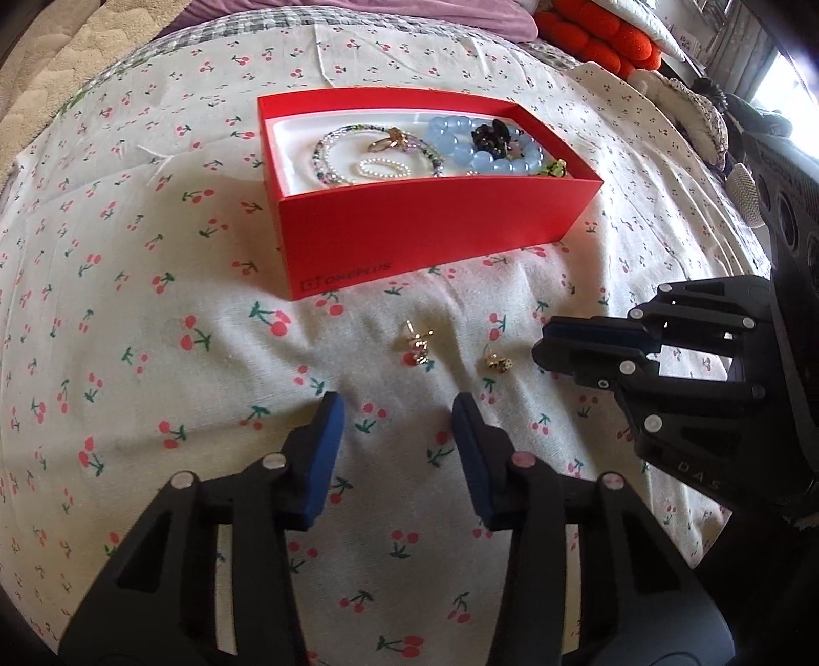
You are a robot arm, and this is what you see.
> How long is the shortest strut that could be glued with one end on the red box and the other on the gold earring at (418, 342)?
2 centimeters
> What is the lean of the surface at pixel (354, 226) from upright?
6 deg
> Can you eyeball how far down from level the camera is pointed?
63 deg
